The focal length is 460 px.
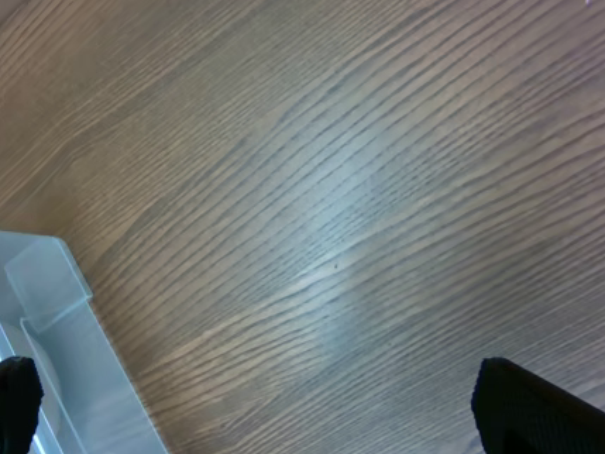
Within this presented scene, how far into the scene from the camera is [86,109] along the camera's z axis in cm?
40.8

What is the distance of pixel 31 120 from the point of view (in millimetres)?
421

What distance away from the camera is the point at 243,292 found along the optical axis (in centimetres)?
38.0

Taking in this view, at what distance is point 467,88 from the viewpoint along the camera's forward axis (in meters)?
0.35

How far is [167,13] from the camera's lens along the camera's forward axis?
0.39 m

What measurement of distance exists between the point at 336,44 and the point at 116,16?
0.21 m

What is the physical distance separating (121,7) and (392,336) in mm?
371

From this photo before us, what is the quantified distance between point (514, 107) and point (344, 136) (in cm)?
12.0

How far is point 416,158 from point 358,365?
16.4 centimetres

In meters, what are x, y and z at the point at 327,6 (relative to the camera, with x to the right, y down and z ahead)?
(0.019, -0.176, 0.365)

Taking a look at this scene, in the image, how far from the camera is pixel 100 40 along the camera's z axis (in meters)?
0.41

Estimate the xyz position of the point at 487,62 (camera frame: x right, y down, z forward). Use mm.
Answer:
(132, -119, 344)

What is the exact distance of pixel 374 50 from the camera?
35.9 cm

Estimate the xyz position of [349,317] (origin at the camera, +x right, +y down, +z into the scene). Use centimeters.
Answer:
(3.5, 7.1, 36.4)

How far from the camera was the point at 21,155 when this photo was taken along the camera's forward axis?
0.42 m

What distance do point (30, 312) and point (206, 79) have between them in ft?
0.92

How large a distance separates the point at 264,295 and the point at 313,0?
24.2 centimetres

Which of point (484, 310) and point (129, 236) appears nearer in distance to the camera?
point (484, 310)

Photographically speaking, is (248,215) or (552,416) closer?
(552,416)

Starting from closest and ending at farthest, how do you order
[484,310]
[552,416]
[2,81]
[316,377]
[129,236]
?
[552,416]
[484,310]
[316,377]
[129,236]
[2,81]

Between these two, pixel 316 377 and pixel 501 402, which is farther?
pixel 316 377

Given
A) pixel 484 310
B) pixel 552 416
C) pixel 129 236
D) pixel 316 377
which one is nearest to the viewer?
pixel 552 416

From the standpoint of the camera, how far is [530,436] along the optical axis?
0.08 metres
